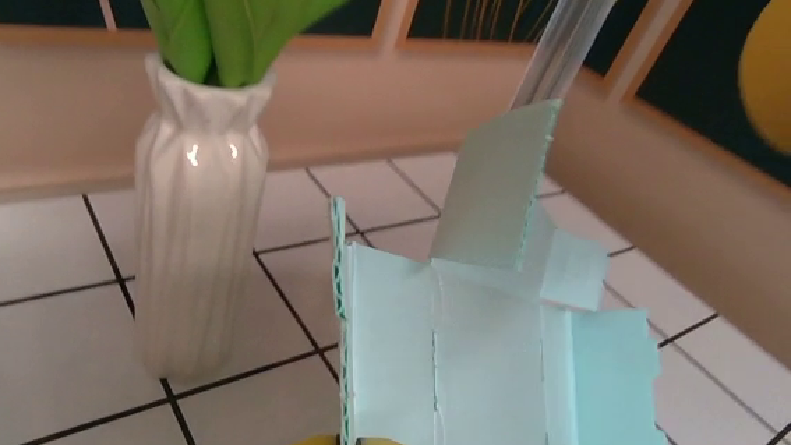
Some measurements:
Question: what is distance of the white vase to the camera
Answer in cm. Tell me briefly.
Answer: About 22.9cm.

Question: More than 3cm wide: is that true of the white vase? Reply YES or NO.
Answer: YES.

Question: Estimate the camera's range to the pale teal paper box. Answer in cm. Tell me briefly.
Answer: About 16.0cm from the camera.

